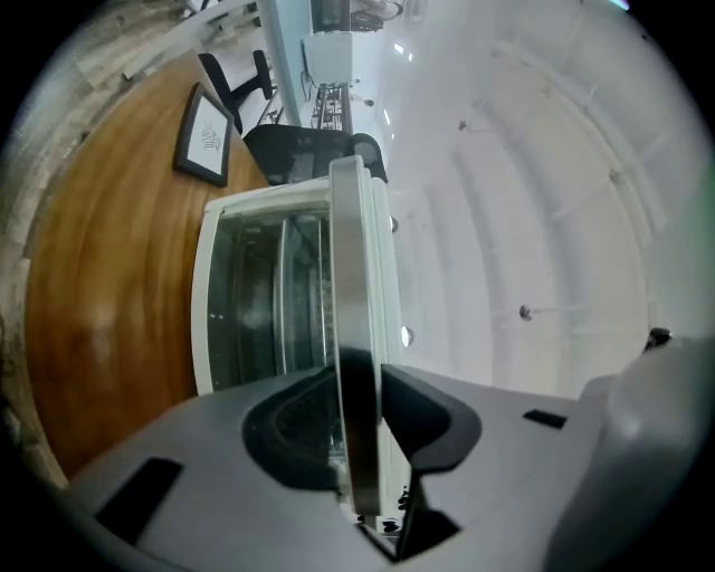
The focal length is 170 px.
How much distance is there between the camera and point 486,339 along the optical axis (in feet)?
8.771

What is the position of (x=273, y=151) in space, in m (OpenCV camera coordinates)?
(-0.376, -0.591, 0.588)

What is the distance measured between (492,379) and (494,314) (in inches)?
48.53

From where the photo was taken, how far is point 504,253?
2.294 m

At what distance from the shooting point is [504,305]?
2332mm

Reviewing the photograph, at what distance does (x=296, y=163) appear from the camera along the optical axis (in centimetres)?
60.8

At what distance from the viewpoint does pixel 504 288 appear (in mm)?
2336

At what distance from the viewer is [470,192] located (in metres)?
2.813

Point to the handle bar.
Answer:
(355,279)

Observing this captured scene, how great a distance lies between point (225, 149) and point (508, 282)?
134.27 inches

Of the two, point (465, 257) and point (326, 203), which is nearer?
point (326, 203)

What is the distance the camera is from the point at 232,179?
25.4 cm

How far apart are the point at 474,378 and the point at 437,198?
4.252 metres

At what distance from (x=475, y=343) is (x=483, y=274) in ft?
4.625

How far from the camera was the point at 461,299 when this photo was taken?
3.405 metres

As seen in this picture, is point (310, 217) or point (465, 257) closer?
point (310, 217)

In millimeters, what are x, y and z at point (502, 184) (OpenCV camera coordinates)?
(2403, -1662, 2058)

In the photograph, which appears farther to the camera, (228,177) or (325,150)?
(325,150)
